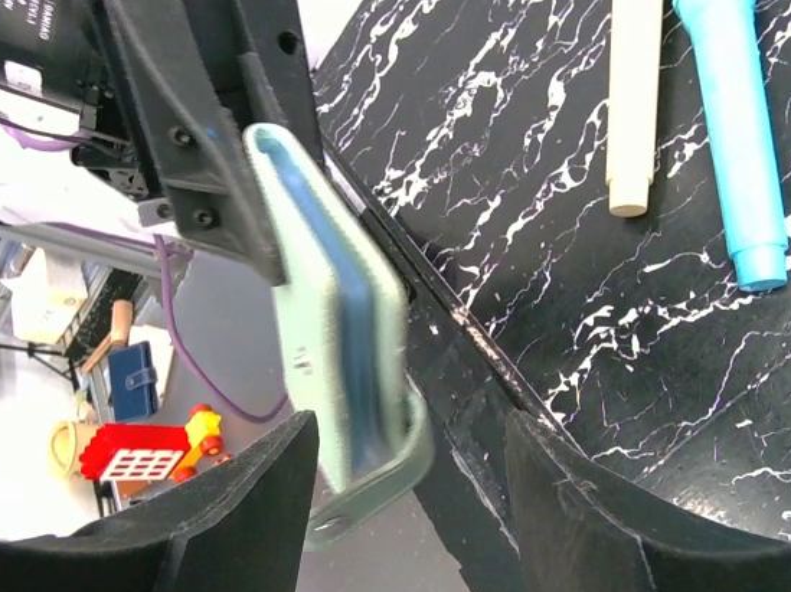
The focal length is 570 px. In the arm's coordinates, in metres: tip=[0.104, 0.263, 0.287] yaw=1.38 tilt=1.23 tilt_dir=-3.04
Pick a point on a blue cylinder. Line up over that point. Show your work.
Blue cylinder: at (718, 23)
Spot straight below the gripper: (685, 468)
Offset right in the picture ≈ 0.062 m
Offset up in the picture ≈ 0.269 m
Picture right, in the arm's axes = (cos(yaw), sin(yaw)) = (cos(1.38), sin(1.38)) = (0.190, 0.982)
Picture up, in the arm's axes = (-sin(yaw), cos(yaw)) = (-0.982, 0.190)
Move = offset right · picture right + offset up · picture up = 0.062 · (0.190, 0.982) + 0.269 · (-0.982, 0.190) = (-0.252, 0.112) m
Goal = tip + move = (0.104, 0.263) + (-0.252, 0.112) = (-0.148, 0.375) m
Distance to move = √((-0.252)² + 0.112²) = 0.276 m
Lined up already (within 0.02 m)? 0.276 ≥ 0.02, so no
